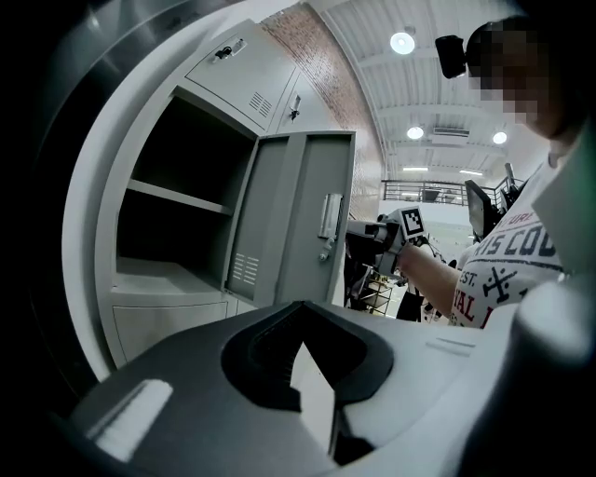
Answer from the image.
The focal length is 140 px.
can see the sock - NO
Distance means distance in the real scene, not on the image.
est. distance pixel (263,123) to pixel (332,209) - 33 centimeters
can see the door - YES
